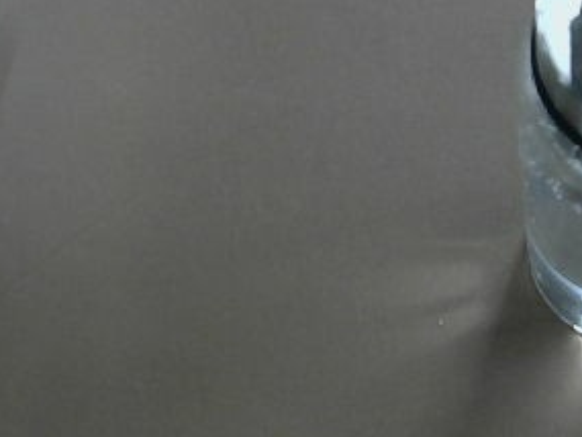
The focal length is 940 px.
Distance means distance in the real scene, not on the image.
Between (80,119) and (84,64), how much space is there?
2.4cm

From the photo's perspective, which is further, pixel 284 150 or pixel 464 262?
pixel 284 150

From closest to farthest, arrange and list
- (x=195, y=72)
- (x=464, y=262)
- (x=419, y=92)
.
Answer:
(x=464, y=262), (x=419, y=92), (x=195, y=72)

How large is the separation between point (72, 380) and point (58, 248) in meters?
0.049

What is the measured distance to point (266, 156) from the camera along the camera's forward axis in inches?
13.82

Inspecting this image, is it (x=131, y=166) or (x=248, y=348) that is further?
(x=131, y=166)

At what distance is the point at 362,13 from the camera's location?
0.359 m

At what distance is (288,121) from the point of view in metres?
0.353

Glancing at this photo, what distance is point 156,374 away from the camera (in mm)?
337

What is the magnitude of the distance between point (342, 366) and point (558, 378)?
71 millimetres

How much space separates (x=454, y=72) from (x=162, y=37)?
0.387 feet

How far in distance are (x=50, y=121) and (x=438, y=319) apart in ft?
0.559

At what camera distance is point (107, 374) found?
0.341m

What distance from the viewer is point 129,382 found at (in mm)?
339

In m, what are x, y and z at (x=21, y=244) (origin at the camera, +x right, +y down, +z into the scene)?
(-0.101, 0.009, 0.363)

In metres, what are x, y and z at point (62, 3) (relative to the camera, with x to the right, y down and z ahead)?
(-0.095, -0.090, 0.391)

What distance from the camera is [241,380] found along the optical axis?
0.330 meters

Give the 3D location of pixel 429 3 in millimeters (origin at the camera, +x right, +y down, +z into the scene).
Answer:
(53, -83, 354)

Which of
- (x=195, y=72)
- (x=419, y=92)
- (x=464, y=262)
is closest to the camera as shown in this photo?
(x=464, y=262)

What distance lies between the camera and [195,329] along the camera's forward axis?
339 millimetres

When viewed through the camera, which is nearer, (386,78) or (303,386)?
(303,386)

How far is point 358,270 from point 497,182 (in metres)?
0.057

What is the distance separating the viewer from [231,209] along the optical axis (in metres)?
0.348
